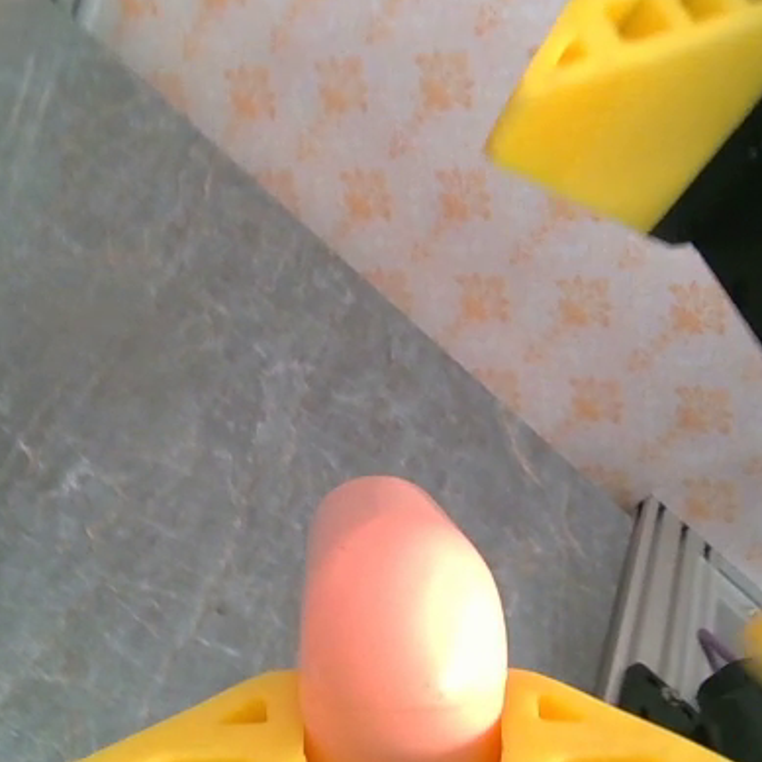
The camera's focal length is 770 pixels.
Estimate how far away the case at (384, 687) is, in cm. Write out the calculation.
True size ≈ 2.0 cm
Opposite edges: (300, 687), (504, 687)
Size in the image = 504 − 300 = 204 px
Distance = focal length × true size ÷ size in the image = 770 × 2.0 ÷ 204 = 7.5 cm
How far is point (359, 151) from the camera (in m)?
0.689
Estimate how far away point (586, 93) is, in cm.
12.6
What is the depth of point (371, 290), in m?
0.674
